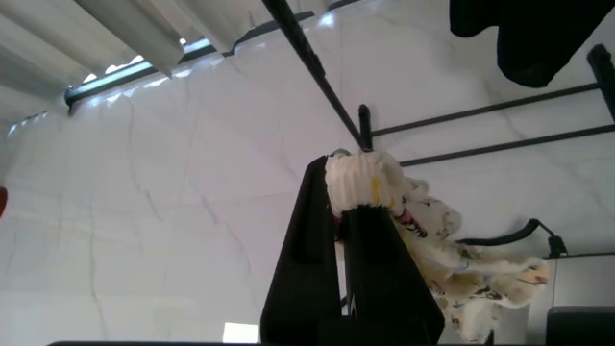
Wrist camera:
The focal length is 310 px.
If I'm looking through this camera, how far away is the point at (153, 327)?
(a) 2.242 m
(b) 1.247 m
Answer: b
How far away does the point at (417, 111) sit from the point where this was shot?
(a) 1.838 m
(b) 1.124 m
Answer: b
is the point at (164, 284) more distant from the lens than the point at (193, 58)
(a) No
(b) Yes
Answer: a
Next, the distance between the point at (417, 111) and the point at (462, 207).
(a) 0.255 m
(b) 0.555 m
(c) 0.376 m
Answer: c
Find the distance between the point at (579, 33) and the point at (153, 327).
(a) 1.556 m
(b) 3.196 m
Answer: a
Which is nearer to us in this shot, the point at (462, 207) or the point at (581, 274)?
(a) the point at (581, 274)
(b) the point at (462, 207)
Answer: a
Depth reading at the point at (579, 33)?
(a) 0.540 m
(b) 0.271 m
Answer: a
